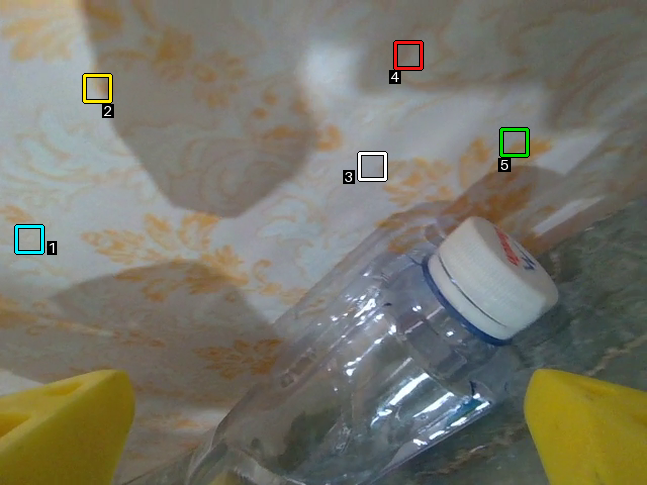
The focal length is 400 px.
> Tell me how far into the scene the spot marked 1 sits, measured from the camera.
approx. 12.2cm
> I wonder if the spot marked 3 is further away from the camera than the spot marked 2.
yep
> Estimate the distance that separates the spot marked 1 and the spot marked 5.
approx. 14.5cm
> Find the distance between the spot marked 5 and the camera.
approx. 10.2cm
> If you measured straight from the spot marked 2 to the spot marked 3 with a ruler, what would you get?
approx. 6.7cm
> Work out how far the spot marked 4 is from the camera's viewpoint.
approx. 8.2cm
